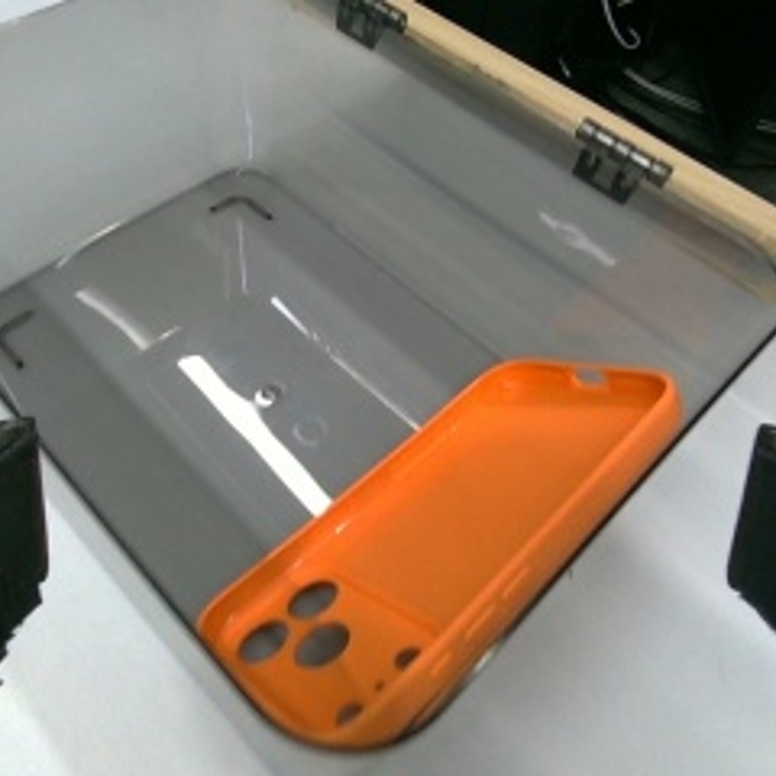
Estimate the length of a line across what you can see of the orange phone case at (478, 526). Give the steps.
Real size ≈ 15.3 cm
Endpoints: (261, 707), (661, 374)
Size in the image = √((661 − 261)² + (707 − 374)²) = 520 px
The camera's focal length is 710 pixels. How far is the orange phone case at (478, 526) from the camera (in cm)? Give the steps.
Depth = focal length × real size ÷ size in the image = 710 × 15.3 ÷ 520 = 20.9 cm
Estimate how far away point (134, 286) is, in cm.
29.4
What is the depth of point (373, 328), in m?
0.288
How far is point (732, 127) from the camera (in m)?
1.362
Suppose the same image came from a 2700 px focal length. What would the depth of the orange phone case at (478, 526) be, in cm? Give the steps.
Depth = focal length × real size ÷ size in the image = 2700 × 15.3 ÷ 520 = 79.4 cm
